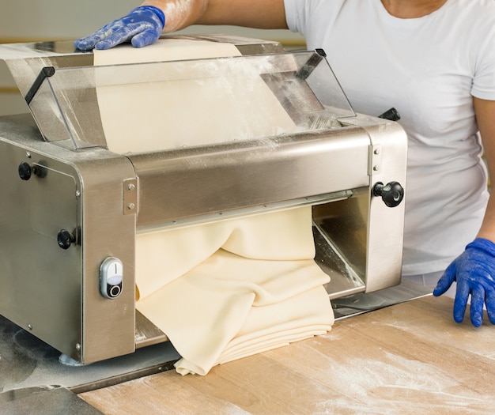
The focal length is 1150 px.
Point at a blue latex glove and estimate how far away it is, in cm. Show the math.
Position in the image: (127, 30)
Edge pixels: (76, 47), (164, 18)
Size in pixels = sqrt((164 - 76)^2 + (47 - 18)^2) = 93 px
Actual size: about 17.9 cm
Distance from the camera = focal length * actual size / size in pixels = 1150 * 17.9 / 93 = 221.3 cm
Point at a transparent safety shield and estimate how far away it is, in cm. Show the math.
Position in the image: (187, 101)
Edge pixels: (31, 111), (344, 94)
Size in pixels = sqrt((344 - 31)^2 + (111 - 94)^2) = 313 px
Actual size: about 56.6 cm
Distance from the camera = focal length * actual size / size in pixels = 1150 * 56.6 / 313 = 208.0 cm
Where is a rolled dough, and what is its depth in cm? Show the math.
Position in the image: (184, 97)
Edge pixels: (97, 92), (281, 105)
Size in pixels = sqrt((281 - 97)^2 + (105 - 92)^2) = 184 px
Actual size: about 33.4 cm
Distance from the camera = focal length * actual size / size in pixels = 1150 * 33.4 / 184 = 208.8 cm
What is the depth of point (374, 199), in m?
2.202
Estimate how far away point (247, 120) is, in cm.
212.2
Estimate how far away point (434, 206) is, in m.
2.648
